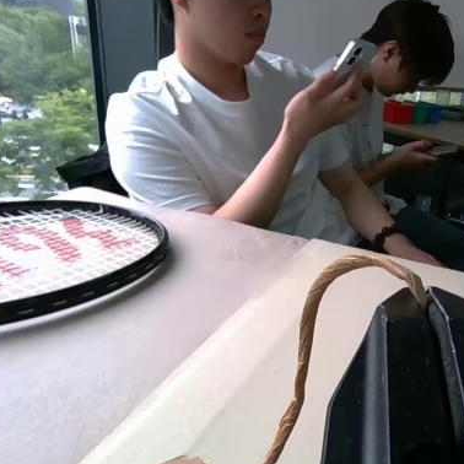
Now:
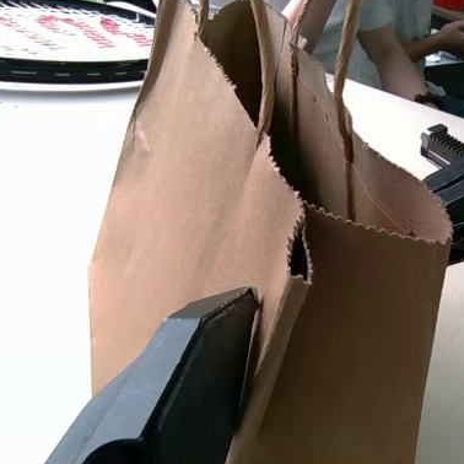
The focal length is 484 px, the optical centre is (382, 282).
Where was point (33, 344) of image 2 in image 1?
out of view
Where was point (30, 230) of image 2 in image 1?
out of view
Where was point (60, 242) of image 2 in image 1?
out of view
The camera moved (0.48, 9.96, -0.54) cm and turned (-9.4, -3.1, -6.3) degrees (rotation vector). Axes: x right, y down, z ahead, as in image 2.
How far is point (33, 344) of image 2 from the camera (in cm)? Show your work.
Same point in image 1: out of view, so can't triangulate
Estimated depth ≈ 19.7 cm
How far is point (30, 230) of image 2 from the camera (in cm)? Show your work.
Same point in image 1: out of view, so can't triangulate
Estimated depth ≈ 24.6 cm
